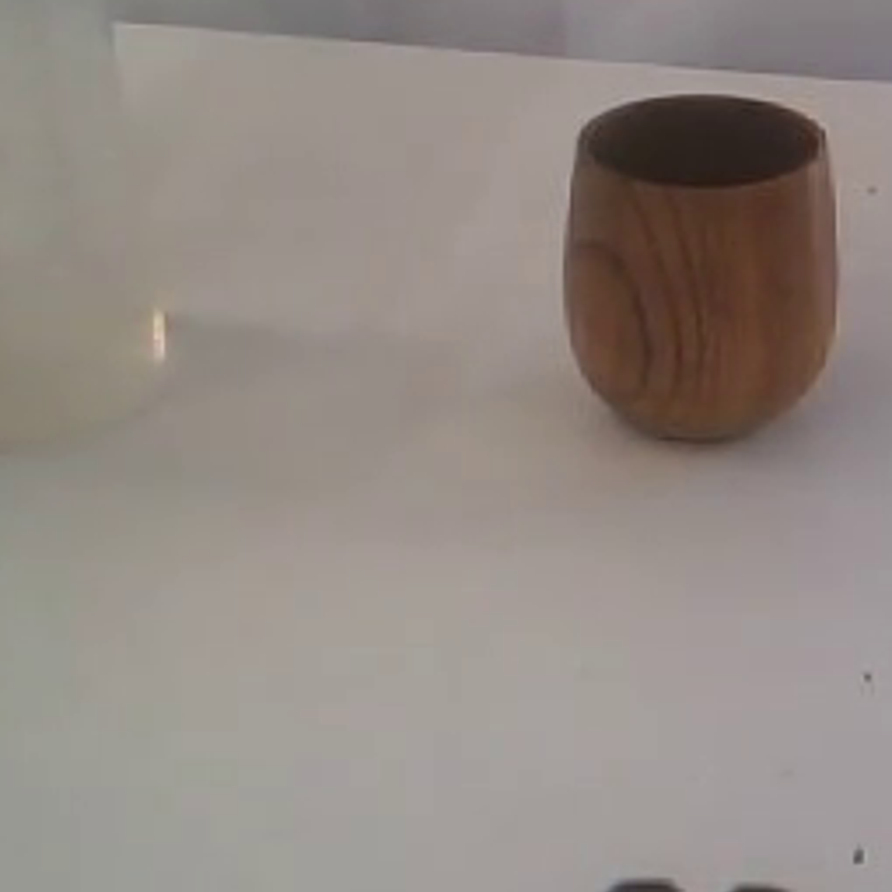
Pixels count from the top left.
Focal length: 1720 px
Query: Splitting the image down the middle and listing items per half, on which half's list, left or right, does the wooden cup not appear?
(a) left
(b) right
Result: a
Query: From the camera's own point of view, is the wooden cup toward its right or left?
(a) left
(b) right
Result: b
